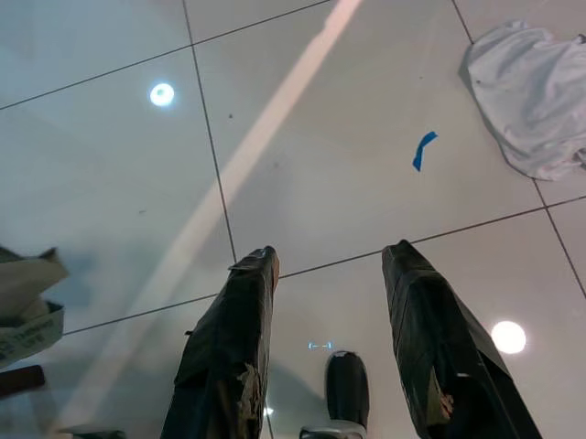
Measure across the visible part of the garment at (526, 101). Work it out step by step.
Real span ≈ 29.3 cm
Edge pixels: (526, 23), (526, 174)
Span in pixels = 174 - 23 = 151 px
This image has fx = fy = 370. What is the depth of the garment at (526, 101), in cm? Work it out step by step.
Distance = focal length · real span / span in pixels = 370 · 29.3 / 151 = 71.8 cm
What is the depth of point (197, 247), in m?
0.75
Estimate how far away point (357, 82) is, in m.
0.79
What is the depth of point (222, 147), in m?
0.79
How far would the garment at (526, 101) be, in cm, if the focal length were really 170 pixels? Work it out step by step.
Distance = focal length · real span / span in pixels = 170 · 29.3 / 151 = 33.0 cm
